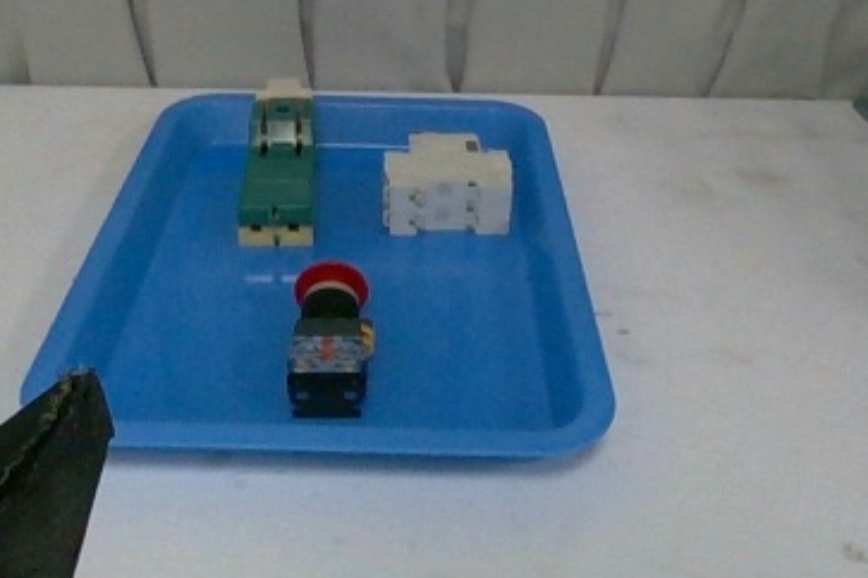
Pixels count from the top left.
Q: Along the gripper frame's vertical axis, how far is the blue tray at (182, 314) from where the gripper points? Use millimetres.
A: 254 down
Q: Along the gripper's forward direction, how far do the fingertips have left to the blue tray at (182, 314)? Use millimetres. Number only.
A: 340
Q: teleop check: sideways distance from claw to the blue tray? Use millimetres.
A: 122 left
